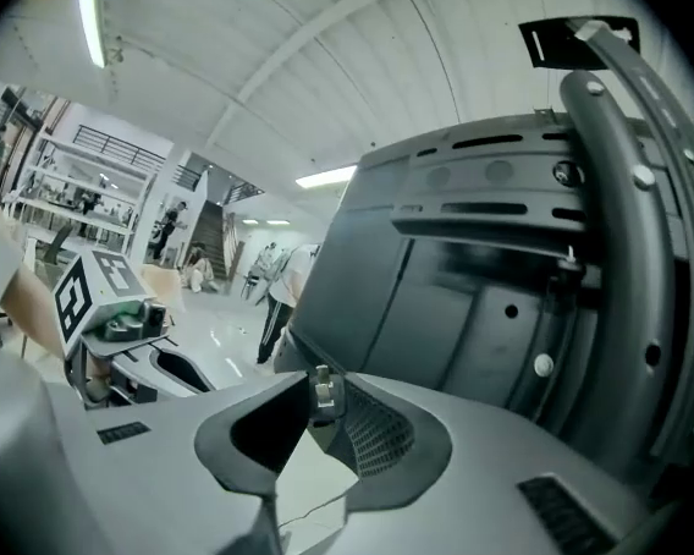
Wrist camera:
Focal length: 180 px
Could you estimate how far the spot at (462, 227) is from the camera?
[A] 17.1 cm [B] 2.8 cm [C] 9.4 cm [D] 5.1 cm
[A]
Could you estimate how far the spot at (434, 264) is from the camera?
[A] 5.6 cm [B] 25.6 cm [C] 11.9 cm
[B]
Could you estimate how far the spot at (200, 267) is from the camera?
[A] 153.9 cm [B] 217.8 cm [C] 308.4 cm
[C]
